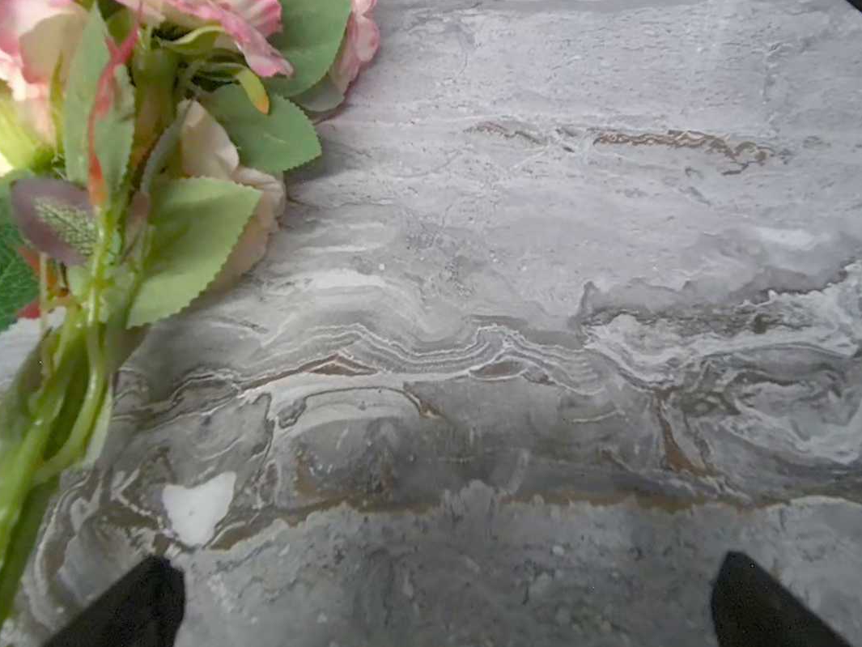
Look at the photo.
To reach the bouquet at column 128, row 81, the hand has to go left.
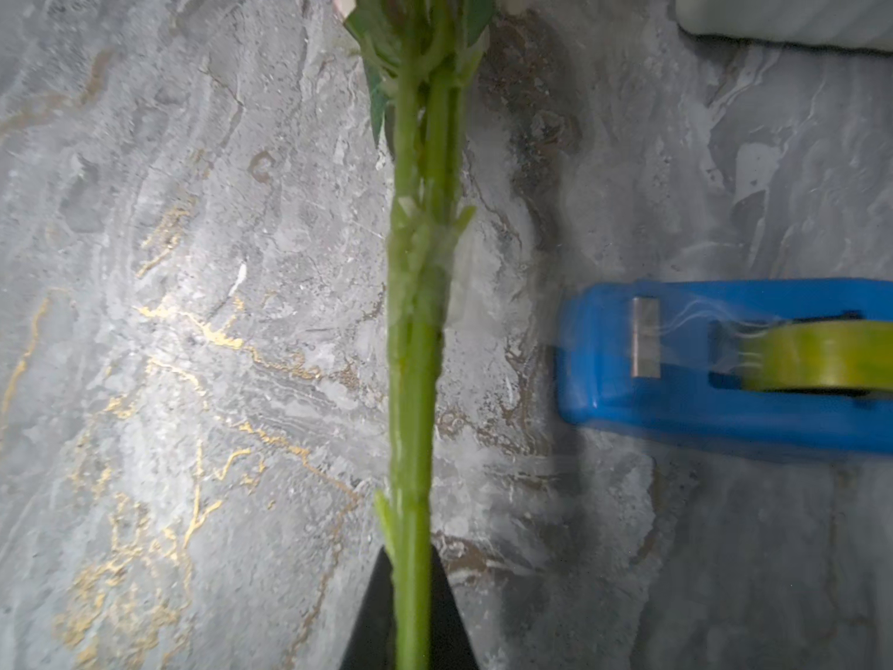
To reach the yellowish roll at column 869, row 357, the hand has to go right.
